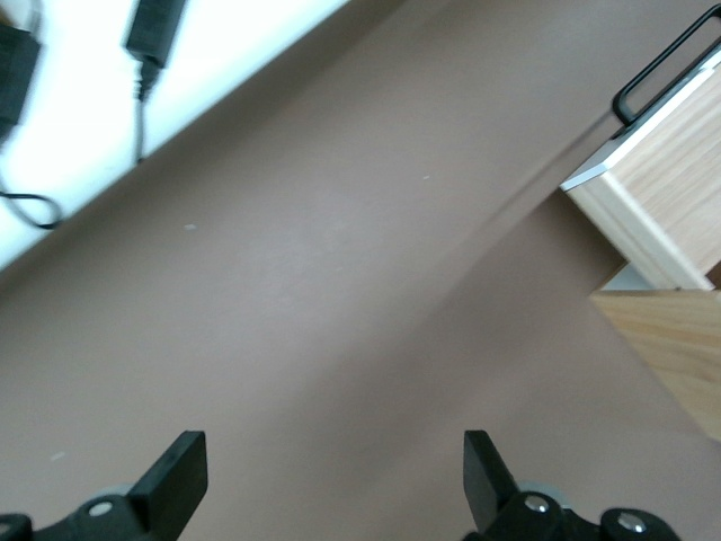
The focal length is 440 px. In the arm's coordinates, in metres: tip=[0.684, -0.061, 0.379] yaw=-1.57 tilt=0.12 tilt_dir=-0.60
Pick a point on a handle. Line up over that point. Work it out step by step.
Handle: at (620, 106)
Spot straight below the gripper: (335, 328)
Offset right in the image ≈ 0.281 m
Offset up in the image ≈ 0.227 m
Image right, in the arm's axes = (cos(yaw), sin(yaw)) = (cos(-1.57), sin(-1.57)) = (0.001, -1.000)
Image up, in the arm's axes = (-sin(yaw), cos(yaw)) = (1.000, 0.001)
Move = offset right × image right + offset up × image up = 0.281 × (0.001, -1.000) + 0.227 × (1.000, 0.001) = (0.227, -0.281) m
Target = tip + move = (0.684, -0.061) + (0.227, -0.281) = (0.911, -0.342) m
Length of the move = √(0.227² + (-0.281)²) = 0.361 m
Already lined up (within 0.02 m)? 0.361 ≥ 0.02, so no
